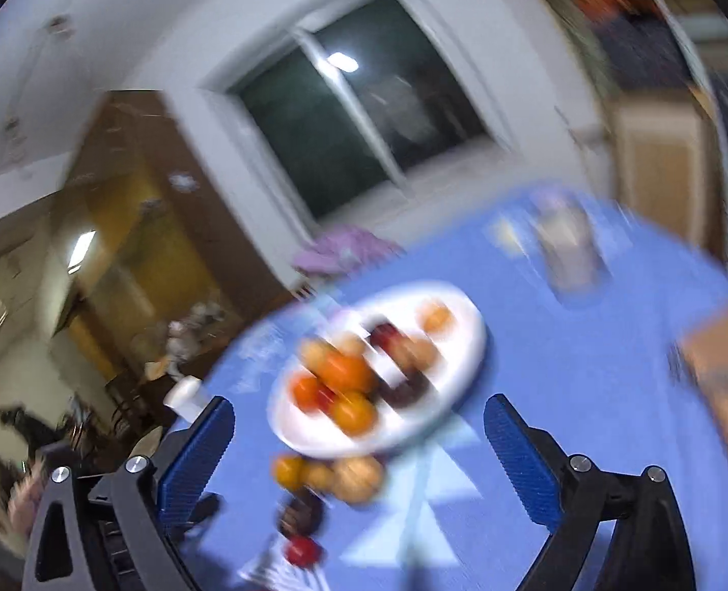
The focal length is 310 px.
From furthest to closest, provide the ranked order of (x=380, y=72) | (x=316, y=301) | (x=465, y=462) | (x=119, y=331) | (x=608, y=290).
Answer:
(x=119, y=331) → (x=380, y=72) → (x=316, y=301) → (x=608, y=290) → (x=465, y=462)

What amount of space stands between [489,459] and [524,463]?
139mm

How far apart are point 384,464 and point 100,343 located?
4.435m

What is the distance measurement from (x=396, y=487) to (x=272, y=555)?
12.7 cm

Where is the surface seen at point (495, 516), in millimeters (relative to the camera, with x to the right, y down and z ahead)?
(82, 136, 146)

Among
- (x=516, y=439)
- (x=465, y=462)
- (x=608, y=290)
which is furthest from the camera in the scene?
(x=608, y=290)

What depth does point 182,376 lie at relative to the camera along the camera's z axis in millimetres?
1388

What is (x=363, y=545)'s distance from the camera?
0.562 feet

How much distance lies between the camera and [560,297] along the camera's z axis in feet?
0.942

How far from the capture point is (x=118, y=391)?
1.514m

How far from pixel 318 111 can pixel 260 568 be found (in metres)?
1.702

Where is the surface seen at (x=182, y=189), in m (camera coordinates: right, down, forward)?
(-0.848, -0.508, 1.234)

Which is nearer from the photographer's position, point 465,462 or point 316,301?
point 465,462

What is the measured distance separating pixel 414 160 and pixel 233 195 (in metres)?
0.949

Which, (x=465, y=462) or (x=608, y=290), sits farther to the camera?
(x=608, y=290)

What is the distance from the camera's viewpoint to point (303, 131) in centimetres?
147.0

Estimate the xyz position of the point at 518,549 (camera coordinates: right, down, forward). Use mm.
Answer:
(89, 143, 117)

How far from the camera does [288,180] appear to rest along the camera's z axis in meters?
1.593

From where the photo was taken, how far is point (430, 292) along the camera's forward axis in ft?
1.278

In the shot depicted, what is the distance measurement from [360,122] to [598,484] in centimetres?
158.3

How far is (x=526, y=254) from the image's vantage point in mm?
393

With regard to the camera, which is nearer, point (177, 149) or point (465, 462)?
point (465, 462)

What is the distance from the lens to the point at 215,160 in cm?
143.3
